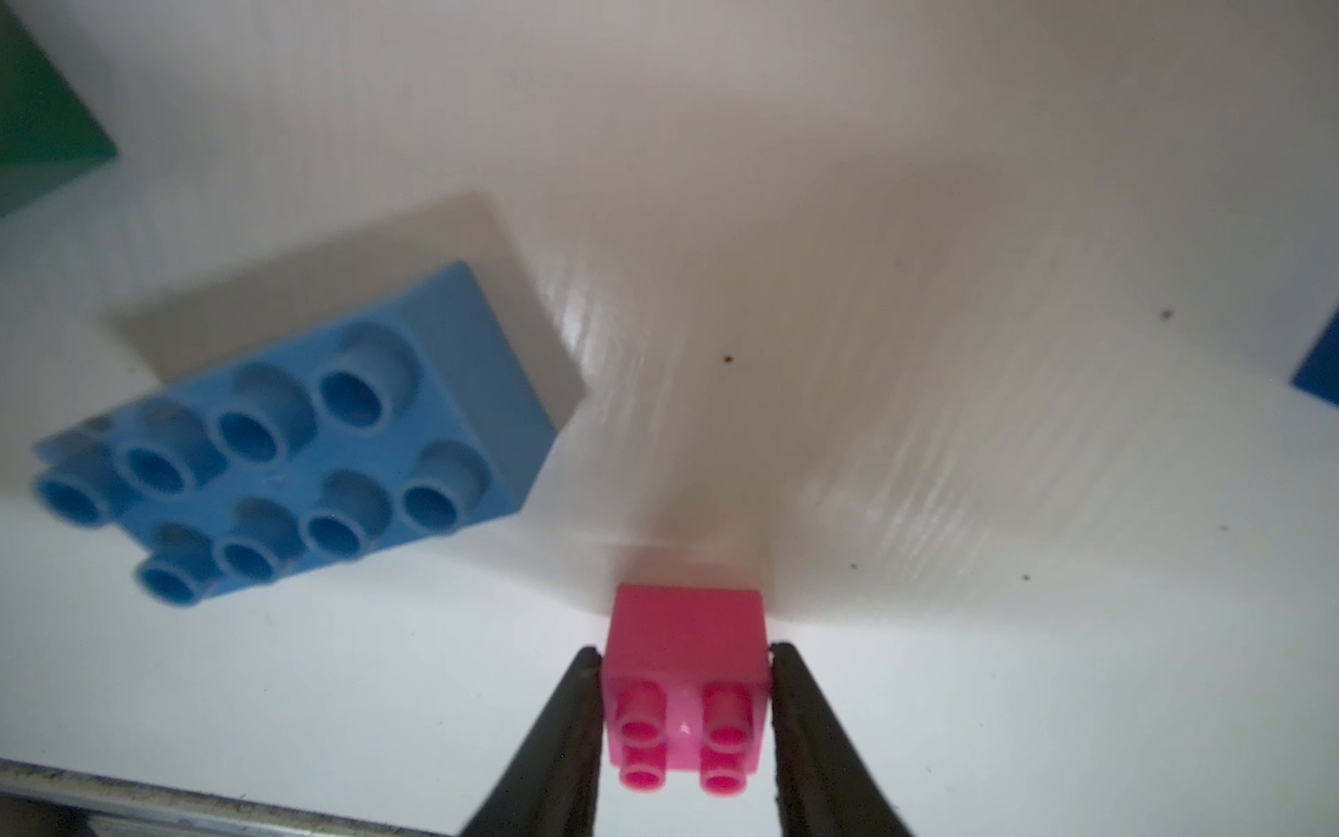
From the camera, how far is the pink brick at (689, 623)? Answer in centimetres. 9 cm
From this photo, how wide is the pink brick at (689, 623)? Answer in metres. 0.03 m
